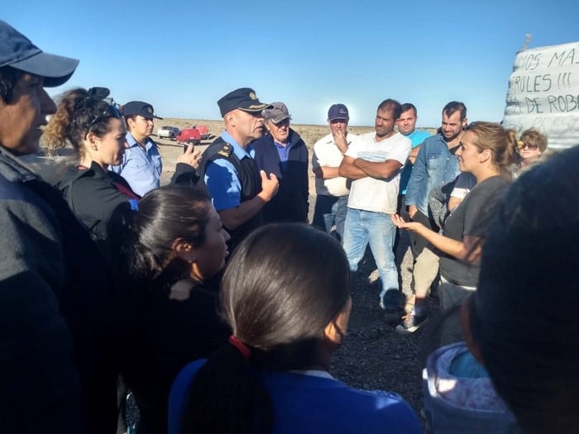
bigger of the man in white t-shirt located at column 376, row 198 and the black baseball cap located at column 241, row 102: the man in white t-shirt
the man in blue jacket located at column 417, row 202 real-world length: 1.67 metres
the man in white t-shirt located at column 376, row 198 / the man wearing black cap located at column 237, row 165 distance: 1.23 metres
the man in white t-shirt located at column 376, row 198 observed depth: 3.97 metres
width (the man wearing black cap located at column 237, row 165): 0.43 metres
